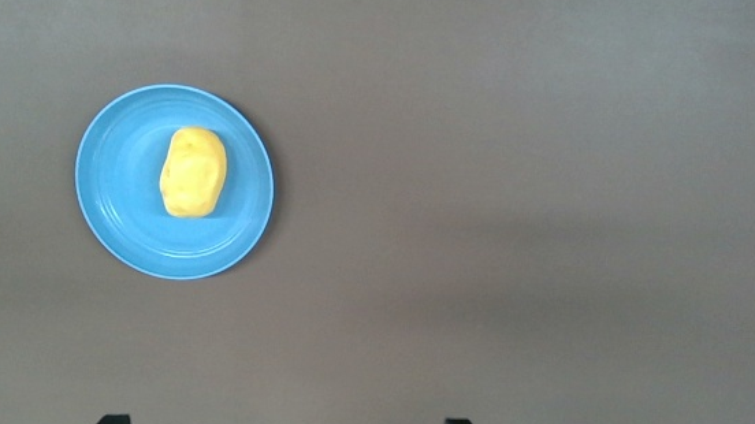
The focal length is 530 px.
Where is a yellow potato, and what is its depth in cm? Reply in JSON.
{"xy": [194, 168], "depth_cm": 49.7}
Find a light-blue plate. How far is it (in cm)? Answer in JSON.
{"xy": [125, 144], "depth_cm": 53.6}
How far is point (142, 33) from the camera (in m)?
0.512
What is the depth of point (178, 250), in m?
0.566
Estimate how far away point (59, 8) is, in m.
0.506
